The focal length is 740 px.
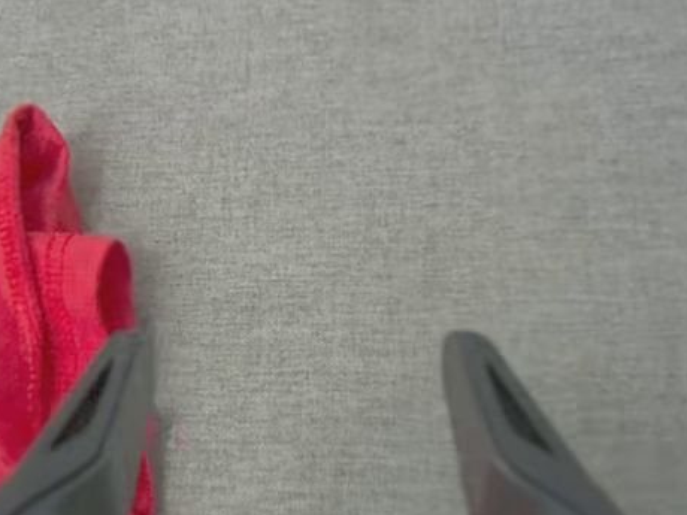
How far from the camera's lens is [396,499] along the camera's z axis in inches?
6.97

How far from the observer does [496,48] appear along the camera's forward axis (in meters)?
0.217

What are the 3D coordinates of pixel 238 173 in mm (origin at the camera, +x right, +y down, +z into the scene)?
(-30, -24, 210)

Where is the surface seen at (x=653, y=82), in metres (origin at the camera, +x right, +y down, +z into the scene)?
(0.084, -0.048, 0.209)

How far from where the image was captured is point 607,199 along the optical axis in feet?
0.648

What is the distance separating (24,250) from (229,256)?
5.4cm

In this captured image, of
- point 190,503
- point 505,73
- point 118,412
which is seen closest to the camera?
point 118,412

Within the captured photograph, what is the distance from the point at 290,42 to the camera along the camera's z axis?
22.5cm

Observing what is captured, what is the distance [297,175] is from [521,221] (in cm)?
6.2

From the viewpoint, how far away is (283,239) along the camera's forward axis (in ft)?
0.660

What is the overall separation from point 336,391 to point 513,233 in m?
0.062

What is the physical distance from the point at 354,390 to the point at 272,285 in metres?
0.036

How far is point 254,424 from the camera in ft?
0.609

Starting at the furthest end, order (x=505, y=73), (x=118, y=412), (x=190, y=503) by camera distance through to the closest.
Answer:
(x=505, y=73)
(x=190, y=503)
(x=118, y=412)

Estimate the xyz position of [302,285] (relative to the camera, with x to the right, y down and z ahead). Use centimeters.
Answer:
(-1.1, 0.7, 19.6)

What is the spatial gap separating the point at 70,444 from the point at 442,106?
0.157 m

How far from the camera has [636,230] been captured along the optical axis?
0.194 metres

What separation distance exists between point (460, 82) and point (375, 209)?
0.045 meters

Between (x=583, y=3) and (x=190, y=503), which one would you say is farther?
(x=583, y=3)

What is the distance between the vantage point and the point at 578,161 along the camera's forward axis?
0.202 meters

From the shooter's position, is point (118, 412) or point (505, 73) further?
point (505, 73)

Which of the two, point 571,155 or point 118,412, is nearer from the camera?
point 118,412

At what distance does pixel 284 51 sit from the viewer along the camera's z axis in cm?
22.4
